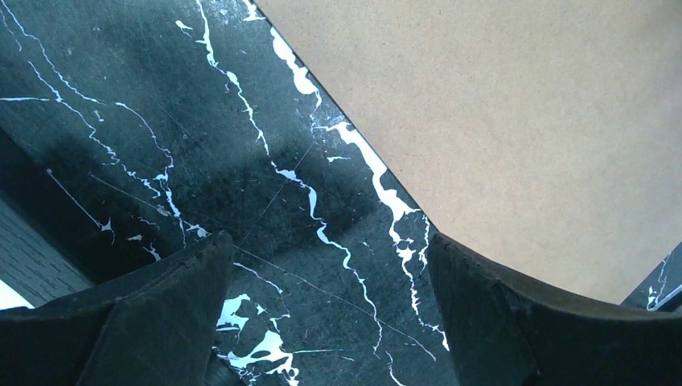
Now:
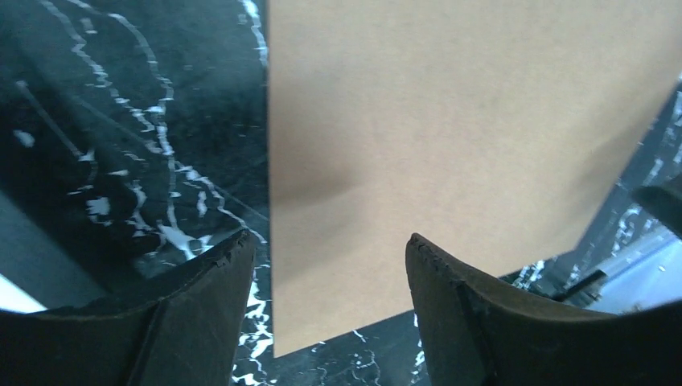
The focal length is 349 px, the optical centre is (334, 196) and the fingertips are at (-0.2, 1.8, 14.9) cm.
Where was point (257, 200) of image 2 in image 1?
[267, 250]
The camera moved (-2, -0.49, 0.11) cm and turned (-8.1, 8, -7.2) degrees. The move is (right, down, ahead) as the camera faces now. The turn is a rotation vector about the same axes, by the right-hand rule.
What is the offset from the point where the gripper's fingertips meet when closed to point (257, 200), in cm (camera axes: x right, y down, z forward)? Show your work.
In image 1: (267, 250)
Lens distortion: small
With the camera's turn undone = (267, 250) rotated by (8.1, -8, 7.2) degrees = (212, 189)
Shift in x = 212 − 257 = -45 px
Pixels from centre = 212 − 334 = -122 px
Depth = (focal length × move right − pixels from centre × move ahead) / shift = (349 × (-2) − (-122) × 0.11) / (-45) = (-698 − (-13.42)) / (-45) = -684.58 / (-45) = 15.2 cm
Right of the camera = (x − centre x) × depth / focal length = (257 − 334) × 15.2 / 349 = -3.4 cm
Down from the camera = (y − centre y) × depth / focal length = (200 − 196) × 15.2 / 349 = 0.2 cm
Offset = (right, down, depth) − fingertips = (-3.4, 0.2, 15.2) − (-0.2, 1.8, 14.9) = (-3.2, -1.6, 0.3) cm
Between the fingers? maybe
